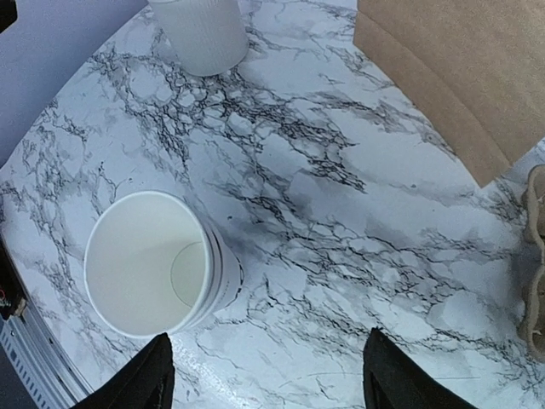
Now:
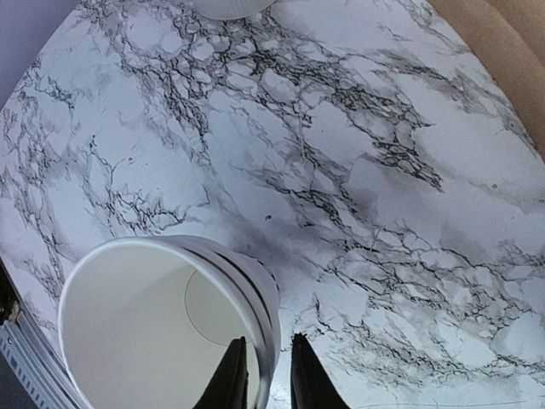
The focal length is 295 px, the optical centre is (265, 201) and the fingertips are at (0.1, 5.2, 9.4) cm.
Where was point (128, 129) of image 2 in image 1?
[129, 157]
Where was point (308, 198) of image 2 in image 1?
[259, 202]
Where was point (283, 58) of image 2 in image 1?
[245, 104]
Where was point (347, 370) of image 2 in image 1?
[294, 338]
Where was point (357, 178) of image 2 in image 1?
[295, 186]
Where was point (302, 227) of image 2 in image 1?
[254, 223]
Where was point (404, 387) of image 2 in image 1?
[347, 356]
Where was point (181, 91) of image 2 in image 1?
[170, 129]
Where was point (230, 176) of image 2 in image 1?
[203, 189]
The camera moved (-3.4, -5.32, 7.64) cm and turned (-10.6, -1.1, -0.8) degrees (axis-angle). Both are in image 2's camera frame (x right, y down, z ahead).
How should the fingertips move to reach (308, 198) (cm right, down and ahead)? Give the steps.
Same point in image 1: (259, 202)
Lens distortion: small
Corrected for the turn = (259, 202) rotated by (10.6, 1.1, 0.8) degrees = (265, 147)
Disparity in y = 147 - 198 = -51 px
Pixels from centre = 147 - 201 = -54 px
Depth = (focal length · move down - pixels from centre · move ahead) / disparity = (295 · (-5.32) - (-54) · 7.64) / (-51) = (-1569.4 - (-412.56)) / (-51) = -1156.84 / (-51) = 22.7 cm
Right of the camera = (x - centre x) · depth / focal length = (308 - 265) · 22.7 / 295 = 3.3 cm
Down from the camera = (y - centre y) · depth / focal length = (198 - 201) · 22.7 / 295 = -0.2 cm
From the fingertips = (right, down, depth) - fingertips = (3.3, -0.2, 22.7) - (0.1, 5.2, 9.4) = (3.2, -5.4, 13.3) cm
Between the fingers? no
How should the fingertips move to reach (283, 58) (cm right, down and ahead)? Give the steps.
Same point in image 1: (245, 104)
Lens distortion: too large to triangulate
Depth by eye ≈ 24.9 cm
Right of the camera ≈ 1.7 cm
Down from the camera ≈ -13.2 cm
From the fingertips = (right, down, depth) - fingertips = (1.7, -13.2, 24.9) - (0.1, 5.2, 9.4) = (1.6, -18.4, 15.5) cm
Between the fingers? no
